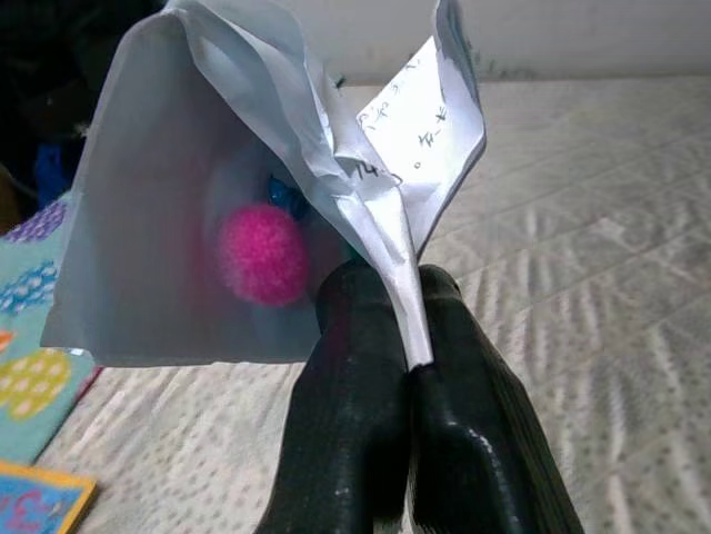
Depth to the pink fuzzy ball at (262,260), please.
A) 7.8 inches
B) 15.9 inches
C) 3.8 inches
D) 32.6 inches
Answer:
C) 3.8 inches
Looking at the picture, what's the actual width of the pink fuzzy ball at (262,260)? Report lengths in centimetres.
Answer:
1.9 centimetres
